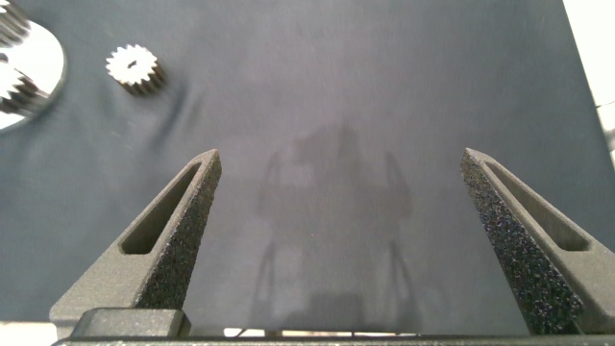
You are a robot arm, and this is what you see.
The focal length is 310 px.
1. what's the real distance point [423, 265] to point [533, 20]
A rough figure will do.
294 millimetres or so.
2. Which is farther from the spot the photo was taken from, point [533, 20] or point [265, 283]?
Looks like point [533, 20].
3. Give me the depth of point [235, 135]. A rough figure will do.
291 millimetres, roughly.
